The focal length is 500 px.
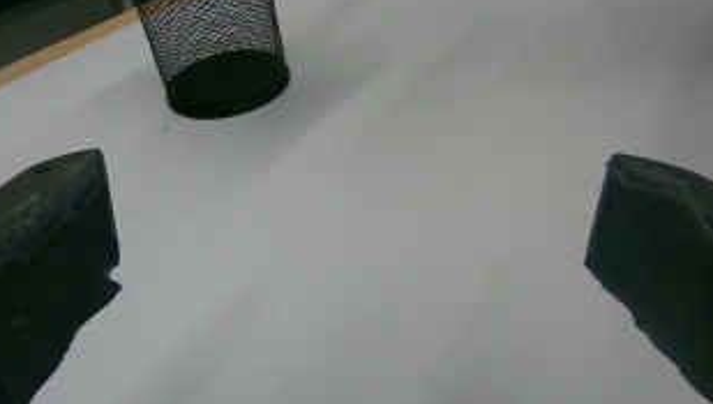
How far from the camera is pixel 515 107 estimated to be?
285mm

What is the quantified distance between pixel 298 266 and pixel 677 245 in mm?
149

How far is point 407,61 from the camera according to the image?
0.34m

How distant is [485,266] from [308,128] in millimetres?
135

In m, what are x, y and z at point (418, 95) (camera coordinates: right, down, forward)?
(0.037, -0.064, 0.303)

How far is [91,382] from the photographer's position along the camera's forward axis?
0.558 ft

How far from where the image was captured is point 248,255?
212 millimetres

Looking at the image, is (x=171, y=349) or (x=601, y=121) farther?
(x=601, y=121)

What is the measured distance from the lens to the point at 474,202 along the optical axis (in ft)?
0.75

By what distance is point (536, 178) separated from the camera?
0.775 ft

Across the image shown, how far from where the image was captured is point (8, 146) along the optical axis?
0.983 ft

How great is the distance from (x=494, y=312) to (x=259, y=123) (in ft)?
0.58

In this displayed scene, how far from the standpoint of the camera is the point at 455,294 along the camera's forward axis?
0.19 m

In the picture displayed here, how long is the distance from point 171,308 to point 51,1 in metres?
1.77

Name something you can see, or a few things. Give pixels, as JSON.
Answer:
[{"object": "mesh cup", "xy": [208, 19]}]

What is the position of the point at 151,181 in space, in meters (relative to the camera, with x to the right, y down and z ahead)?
(-0.110, -0.011, 0.259)

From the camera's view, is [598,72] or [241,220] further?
[598,72]

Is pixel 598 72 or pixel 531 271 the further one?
pixel 598 72
